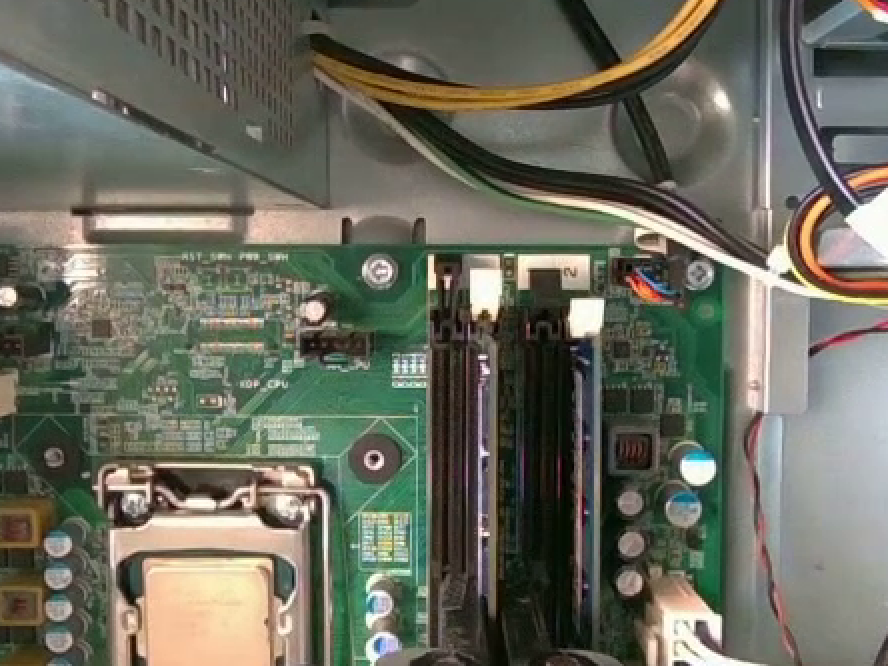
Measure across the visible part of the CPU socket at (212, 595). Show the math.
Actual size ≈ 5.0 cm
Endpoints: (110, 602), (330, 587)
Apparent size = √((330 − 110)² + (602 − 587)²) = 221 px
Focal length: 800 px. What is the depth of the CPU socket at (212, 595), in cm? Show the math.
Distance from the camera = focal length × actual size / apparent size = 800 × 5.0 / 221 = 18.1 cm
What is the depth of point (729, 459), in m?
0.188
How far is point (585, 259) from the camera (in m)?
0.179
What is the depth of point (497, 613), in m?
0.139
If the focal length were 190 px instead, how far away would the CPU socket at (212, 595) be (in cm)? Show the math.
Distance from the camera = focal length × actual size / apparent size = 190 × 5.0 / 221 = 4.3 cm
